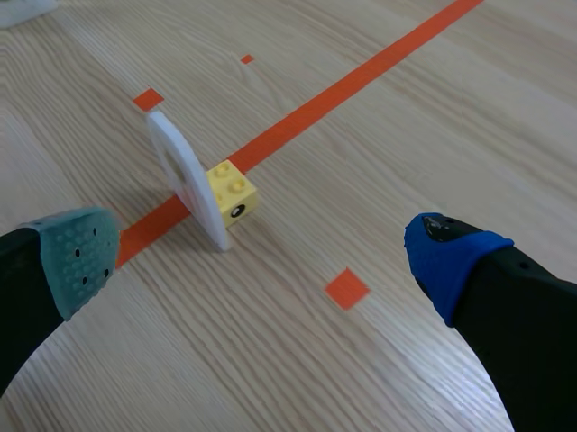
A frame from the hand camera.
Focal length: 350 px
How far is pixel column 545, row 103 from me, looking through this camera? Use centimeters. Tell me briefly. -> 27.5 centimetres, roughly.
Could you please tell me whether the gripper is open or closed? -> The gripper is open, with its two fingers spread well apart.
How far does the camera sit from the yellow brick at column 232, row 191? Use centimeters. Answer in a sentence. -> I'd estimate 21.3 centimetres.
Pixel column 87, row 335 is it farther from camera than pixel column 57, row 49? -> no
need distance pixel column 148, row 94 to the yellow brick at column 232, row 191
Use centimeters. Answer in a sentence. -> I get 13.7 centimetres.
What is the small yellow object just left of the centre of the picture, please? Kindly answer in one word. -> Brick
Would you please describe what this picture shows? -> Two gripper fingers, one with a teal tip and one with a blue tip, are held over a light wood-grain surface with orange-red markings, where a yellow toy brick sits against a thin white piece.
